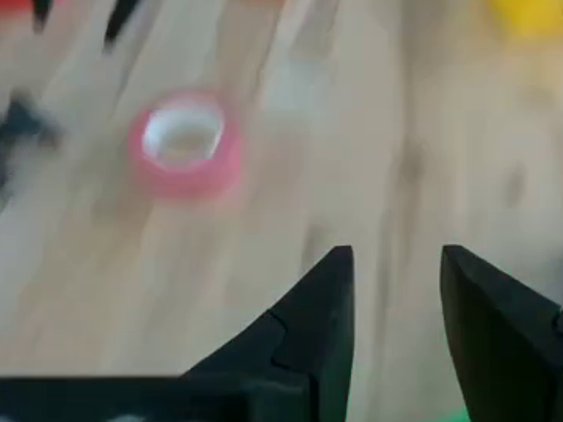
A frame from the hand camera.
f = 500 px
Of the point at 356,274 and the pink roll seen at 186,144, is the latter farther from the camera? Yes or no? yes
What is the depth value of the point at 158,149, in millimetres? 307
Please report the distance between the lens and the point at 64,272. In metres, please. 0.279
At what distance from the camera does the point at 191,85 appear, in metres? 0.342
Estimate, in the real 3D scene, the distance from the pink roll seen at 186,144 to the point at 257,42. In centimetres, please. 9.9
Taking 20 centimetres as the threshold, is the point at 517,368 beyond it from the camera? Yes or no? no
